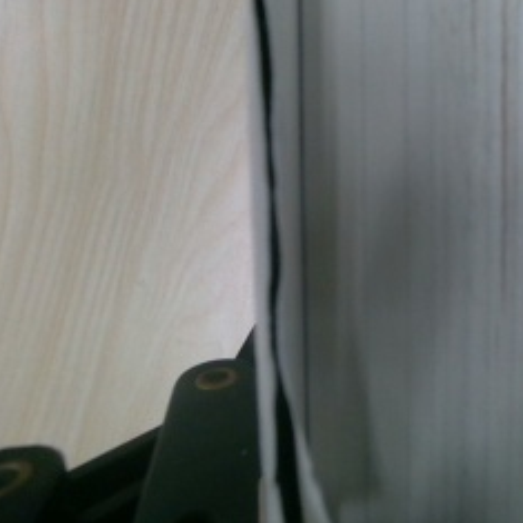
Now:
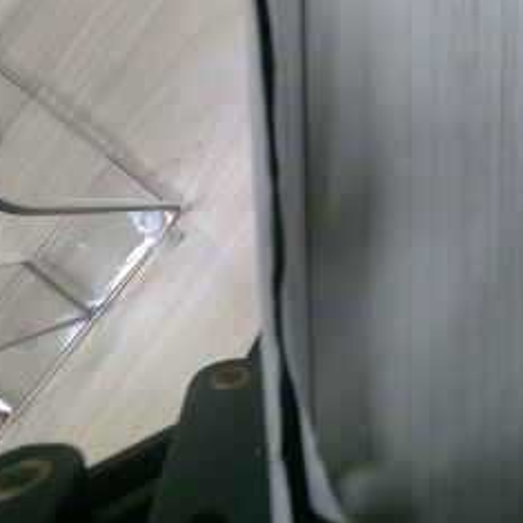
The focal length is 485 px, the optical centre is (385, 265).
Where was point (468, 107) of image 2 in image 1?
moved
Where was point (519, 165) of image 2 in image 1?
moved
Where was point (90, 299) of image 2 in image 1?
out of view
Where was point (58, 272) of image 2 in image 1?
out of view
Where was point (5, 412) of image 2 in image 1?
out of view
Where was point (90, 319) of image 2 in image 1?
out of view
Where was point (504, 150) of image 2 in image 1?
moved
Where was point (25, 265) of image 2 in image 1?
out of view
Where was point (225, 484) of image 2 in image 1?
on the gripper
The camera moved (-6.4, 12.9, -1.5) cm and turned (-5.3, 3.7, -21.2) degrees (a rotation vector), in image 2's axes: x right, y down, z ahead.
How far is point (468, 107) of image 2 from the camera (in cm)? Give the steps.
In image 1: it moved, so can't triangulate
Estimated depth ≈ 5.6 cm
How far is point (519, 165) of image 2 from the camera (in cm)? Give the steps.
In image 1: it moved, so can't triangulate
Estimated depth ≈ 5.6 cm
